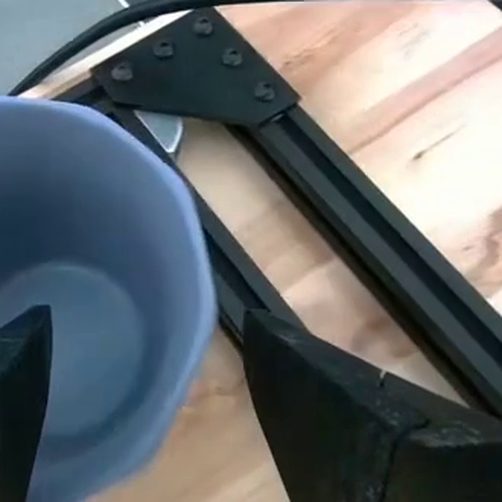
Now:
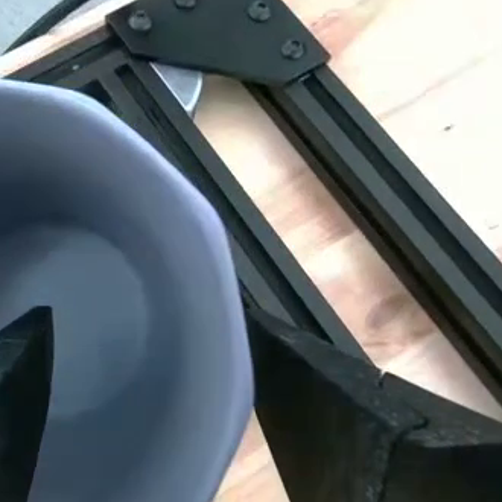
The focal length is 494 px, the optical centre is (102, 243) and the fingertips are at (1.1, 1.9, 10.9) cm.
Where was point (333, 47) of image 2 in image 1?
[303, 88]
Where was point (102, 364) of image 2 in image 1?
[99, 388]
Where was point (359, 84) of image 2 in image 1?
[329, 121]
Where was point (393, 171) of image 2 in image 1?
[363, 200]
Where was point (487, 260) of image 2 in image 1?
[458, 282]
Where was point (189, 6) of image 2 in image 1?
[167, 56]
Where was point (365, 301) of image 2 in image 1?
[348, 325]
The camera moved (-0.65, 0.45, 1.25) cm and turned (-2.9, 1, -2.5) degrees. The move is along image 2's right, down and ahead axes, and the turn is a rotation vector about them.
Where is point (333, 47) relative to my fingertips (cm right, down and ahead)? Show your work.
In image 1: (303, 88)
Lens distortion: small
With the camera's turn undone = (303, 88) rotated by (2.9, -1, 2.5) degrees = (303, 70)
Parallax in x = 303 − 333 = -30 px
Pixels from centre = 303 − 102 = 201 px
Depth = (focal length × move right − pixels from centre × move ahead) / parallax = (494 × (-0.65) − 201 × 1.25) / (-30) = (-321.1 − 251.25) / (-30) = -572.35 / (-30) = 19.1 cm
Right of the camera = (x − centre x) × depth / focal length = (333 − 102) × 19.1 / 494 = 8.9 cm
Down from the camera = (y − centre y) × depth / focal length = (47 − 243) × 19.1 / 494 = -7.6 cm
From the fingertips = (right, down, depth) − fingertips = (8.9, -7.6, 19.1) − (1.1, 1.9, 10.9) = (7.8, -9.5, 8.2) cm
Between the fingers? no
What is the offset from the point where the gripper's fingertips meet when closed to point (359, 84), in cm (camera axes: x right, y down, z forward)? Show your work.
In image 1: (329, 121)
Lens distortion: small
With the camera's turn undone = (329, 121) rotated by (2.9, -1, 2.5) degrees = (327, 105)
Parallax in x = 327 − 359 = -32 px
Pixels from centre = 327 − 102 = 225 px
Depth = (focal length × move right − pixels from centre × move ahead) / parallax = (494 × (-0.65) − 225 × 1.25) / (-32) = (-321.1 − 281.25) / (-32) = -602.35 / (-32) = 18.8 cm
Right of the camera = (x − centre x) × depth / focal length = (359 − 102) × 18.8 / 494 = 9.8 cm
Down from the camera = (y − centre y) × depth / focal length = (84 − 243) × 18.8 / 494 = -6.1 cm
From the fingertips = (right, down, depth) − fingertips = (9.8, -6.1, 18.8) − (1.1, 1.9, 10.9) = (8.7, -8.0, 7.9) cm
Between the fingers? no
